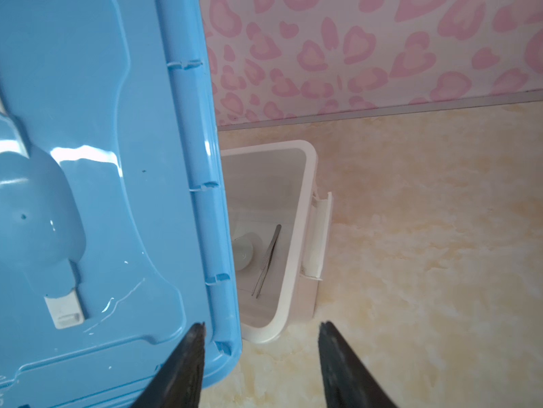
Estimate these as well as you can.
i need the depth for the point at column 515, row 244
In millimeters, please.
around 307 mm
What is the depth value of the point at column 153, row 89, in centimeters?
around 13.8 cm
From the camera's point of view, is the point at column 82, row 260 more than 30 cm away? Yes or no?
no
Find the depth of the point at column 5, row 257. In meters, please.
around 0.133 m
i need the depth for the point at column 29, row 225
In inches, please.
around 5.2 in
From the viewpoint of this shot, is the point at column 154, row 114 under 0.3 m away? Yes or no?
yes
